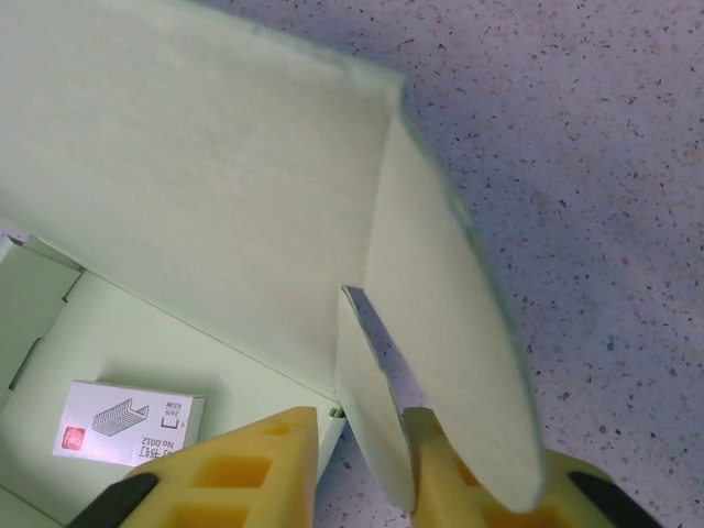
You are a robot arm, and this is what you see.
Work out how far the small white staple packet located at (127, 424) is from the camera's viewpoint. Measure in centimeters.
17.7 cm
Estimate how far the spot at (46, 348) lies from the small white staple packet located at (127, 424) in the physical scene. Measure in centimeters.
6.5 cm
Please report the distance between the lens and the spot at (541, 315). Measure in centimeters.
20.0 cm
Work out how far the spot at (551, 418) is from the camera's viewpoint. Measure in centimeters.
18.8 cm
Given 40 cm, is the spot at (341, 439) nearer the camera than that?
yes
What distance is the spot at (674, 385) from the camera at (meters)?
0.189 m
